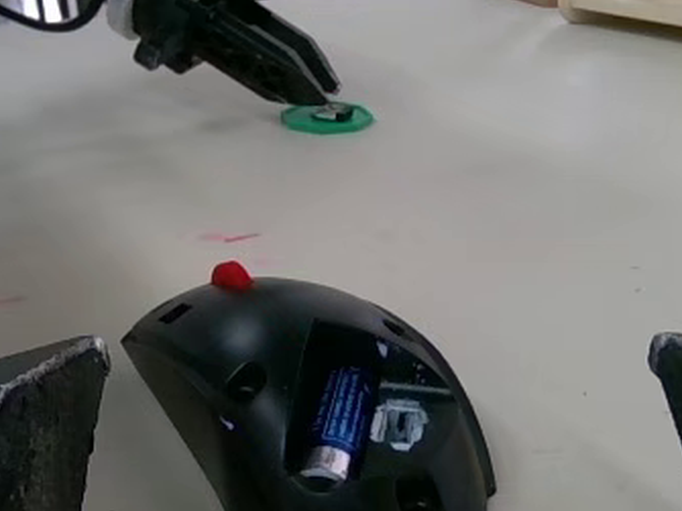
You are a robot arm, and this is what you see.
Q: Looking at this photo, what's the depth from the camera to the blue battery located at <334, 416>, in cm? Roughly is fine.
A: approx. 17 centimetres
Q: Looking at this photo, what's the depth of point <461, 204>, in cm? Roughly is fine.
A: approx. 34 centimetres
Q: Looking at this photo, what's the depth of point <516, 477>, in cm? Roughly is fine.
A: approx. 19 centimetres
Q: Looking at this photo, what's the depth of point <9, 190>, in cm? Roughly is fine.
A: approx. 34 centimetres
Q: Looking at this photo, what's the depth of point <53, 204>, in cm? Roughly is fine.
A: approx. 33 centimetres
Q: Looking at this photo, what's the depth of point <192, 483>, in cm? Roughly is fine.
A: approx. 18 centimetres
